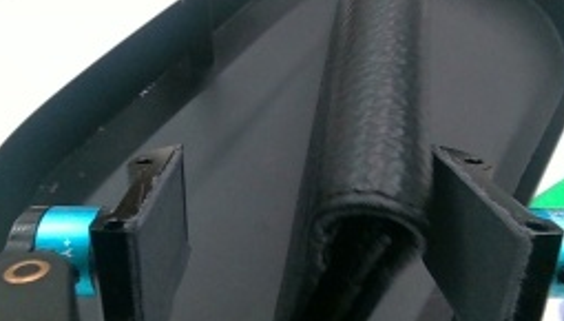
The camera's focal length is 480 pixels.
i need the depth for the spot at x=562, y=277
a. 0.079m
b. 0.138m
a. 0.079m
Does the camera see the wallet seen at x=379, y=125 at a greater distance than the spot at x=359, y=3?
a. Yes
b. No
b. No
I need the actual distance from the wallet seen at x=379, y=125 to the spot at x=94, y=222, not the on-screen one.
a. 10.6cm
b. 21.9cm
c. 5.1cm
c. 5.1cm
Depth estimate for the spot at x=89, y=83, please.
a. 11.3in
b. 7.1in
b. 7.1in
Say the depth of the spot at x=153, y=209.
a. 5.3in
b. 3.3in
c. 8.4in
b. 3.3in
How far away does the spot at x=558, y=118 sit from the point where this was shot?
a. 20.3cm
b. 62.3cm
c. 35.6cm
a. 20.3cm
